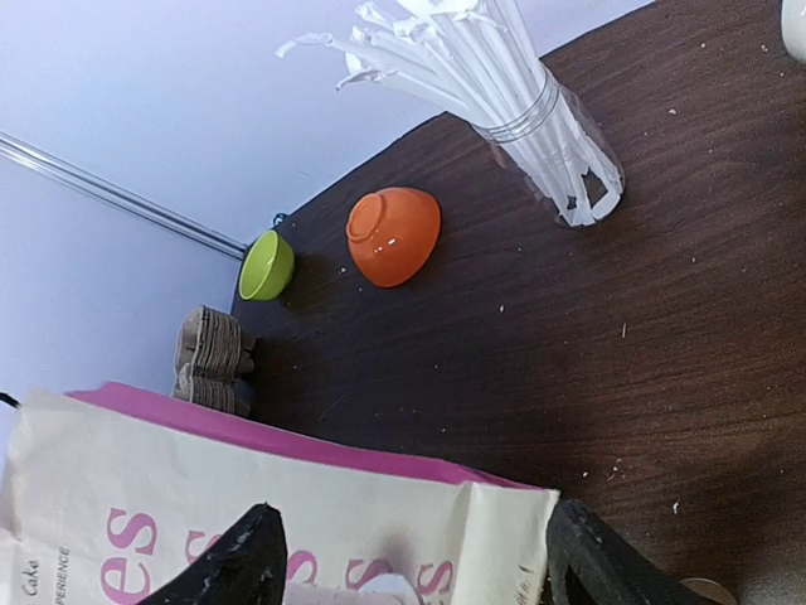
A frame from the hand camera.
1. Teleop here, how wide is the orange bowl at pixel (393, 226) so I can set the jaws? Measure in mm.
roughly 93 millimeters
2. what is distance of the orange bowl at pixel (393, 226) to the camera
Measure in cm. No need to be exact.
roughly 42 centimeters
